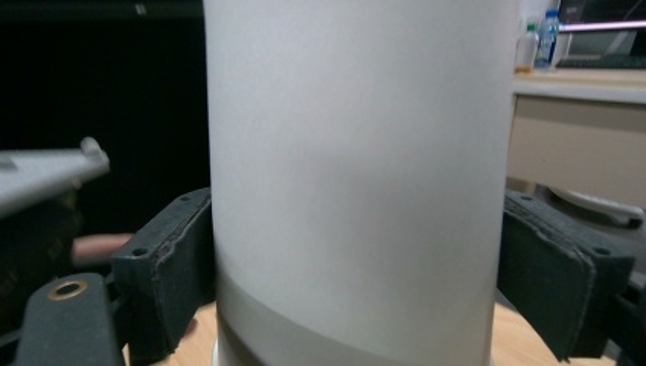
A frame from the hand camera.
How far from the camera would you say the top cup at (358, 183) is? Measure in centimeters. The depth is 5.9 centimeters.
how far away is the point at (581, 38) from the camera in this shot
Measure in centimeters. Roughly 158.7 centimeters.
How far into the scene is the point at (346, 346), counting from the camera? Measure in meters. 0.065 meters.
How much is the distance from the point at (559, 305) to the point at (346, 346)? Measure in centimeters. Straight line: 4.5 centimeters.
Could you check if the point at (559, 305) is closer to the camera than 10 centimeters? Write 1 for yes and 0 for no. 1
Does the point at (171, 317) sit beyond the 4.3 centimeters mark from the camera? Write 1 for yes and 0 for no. 1
